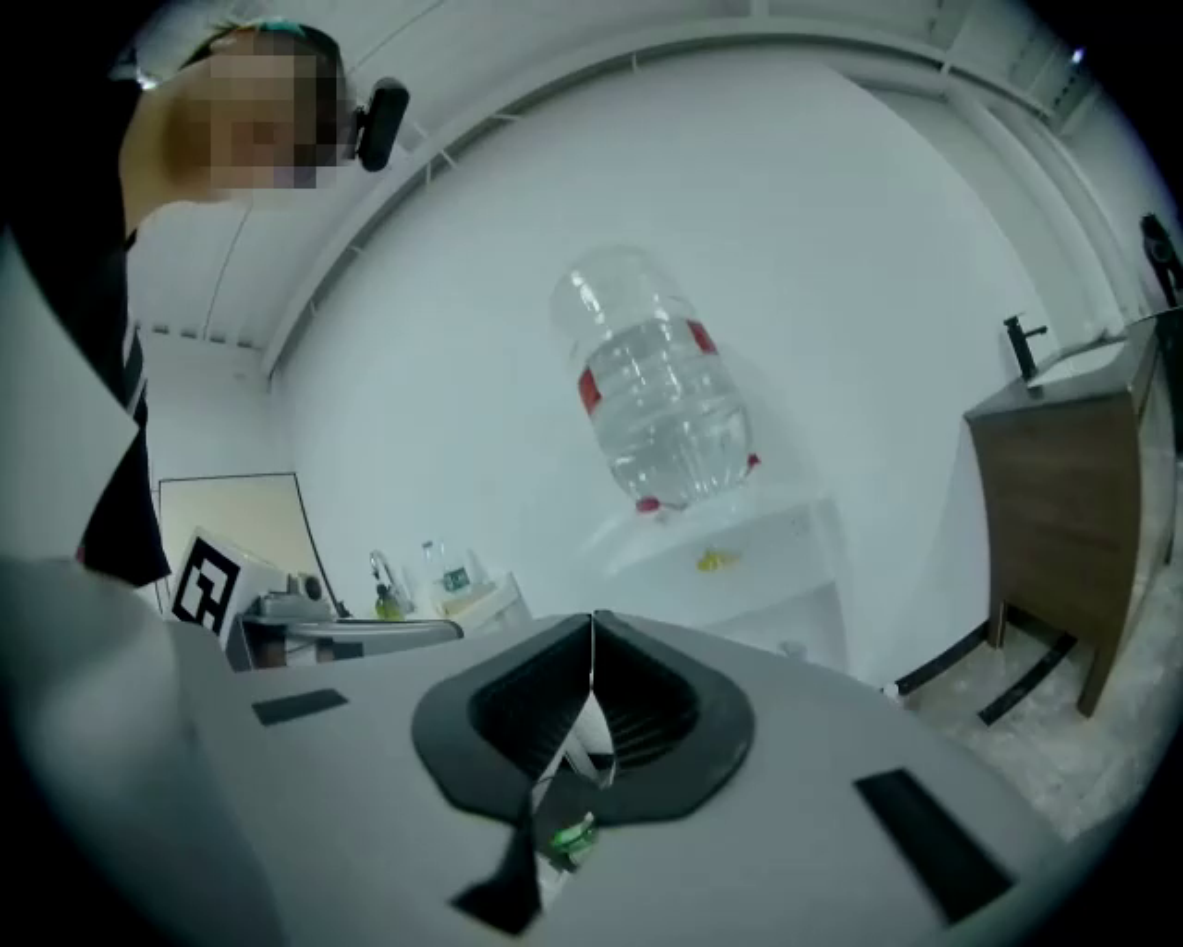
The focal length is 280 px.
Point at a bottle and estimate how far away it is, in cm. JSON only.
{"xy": [664, 391], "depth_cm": 35.7}
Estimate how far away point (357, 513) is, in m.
1.108
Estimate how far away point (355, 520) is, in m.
1.116
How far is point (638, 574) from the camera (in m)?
0.336
